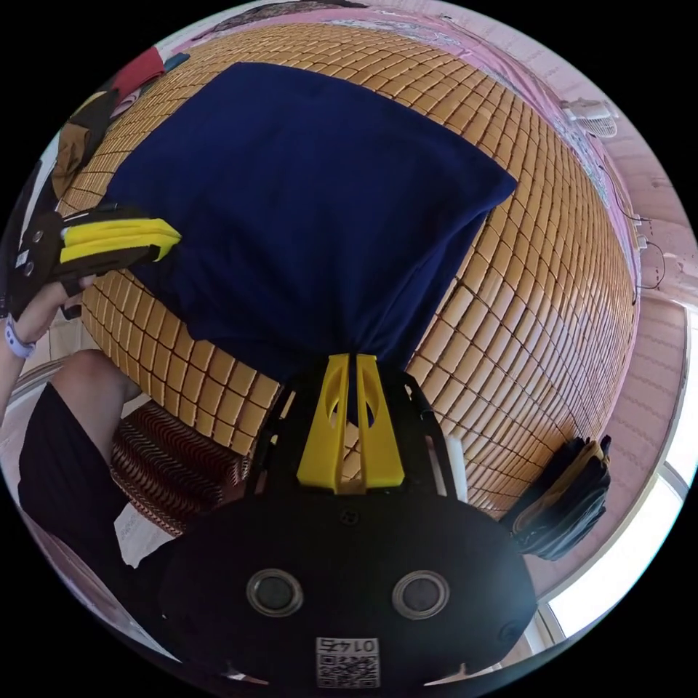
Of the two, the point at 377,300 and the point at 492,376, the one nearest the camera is the point at 377,300.
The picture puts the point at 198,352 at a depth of 6.1 in.
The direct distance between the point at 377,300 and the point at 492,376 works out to 5.8 in.
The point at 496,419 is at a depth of 7.8 in.
